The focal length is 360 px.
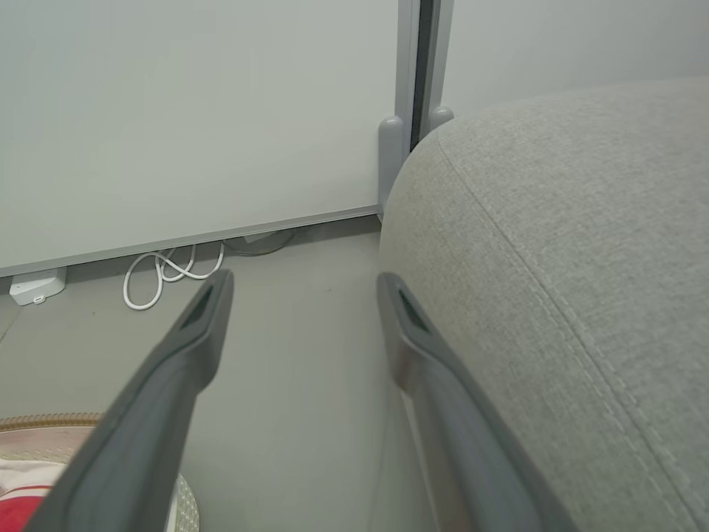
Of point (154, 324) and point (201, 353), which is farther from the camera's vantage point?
point (154, 324)

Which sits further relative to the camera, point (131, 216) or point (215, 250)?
point (215, 250)

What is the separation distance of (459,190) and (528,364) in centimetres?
12.8

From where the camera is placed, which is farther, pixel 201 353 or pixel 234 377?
pixel 234 377

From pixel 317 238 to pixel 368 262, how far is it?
12.6cm

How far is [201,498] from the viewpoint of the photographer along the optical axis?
1.306ft

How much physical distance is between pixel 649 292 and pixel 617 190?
0.07 meters

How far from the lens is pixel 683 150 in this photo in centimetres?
21.6

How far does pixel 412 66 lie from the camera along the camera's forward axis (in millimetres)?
525

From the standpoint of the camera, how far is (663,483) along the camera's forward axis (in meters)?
0.12

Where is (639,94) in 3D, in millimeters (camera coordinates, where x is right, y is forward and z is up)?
(216, 291, 130)

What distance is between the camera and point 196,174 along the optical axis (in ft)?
1.82

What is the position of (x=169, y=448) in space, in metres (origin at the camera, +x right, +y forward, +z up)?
(-0.034, 0.063, -0.034)

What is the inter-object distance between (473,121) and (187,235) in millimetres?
518

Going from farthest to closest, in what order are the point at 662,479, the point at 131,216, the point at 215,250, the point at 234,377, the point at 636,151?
the point at 215,250
the point at 131,216
the point at 234,377
the point at 636,151
the point at 662,479

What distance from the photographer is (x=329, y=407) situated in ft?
1.58

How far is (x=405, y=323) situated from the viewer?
84 millimetres

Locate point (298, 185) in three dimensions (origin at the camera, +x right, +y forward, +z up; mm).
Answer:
(-97, 614, 138)

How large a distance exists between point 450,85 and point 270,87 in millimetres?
272

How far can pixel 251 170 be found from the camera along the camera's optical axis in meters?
0.57

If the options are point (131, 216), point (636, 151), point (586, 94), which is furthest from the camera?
point (131, 216)

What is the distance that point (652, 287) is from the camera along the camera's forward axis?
0.16 m

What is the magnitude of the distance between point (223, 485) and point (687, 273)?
46.2 centimetres
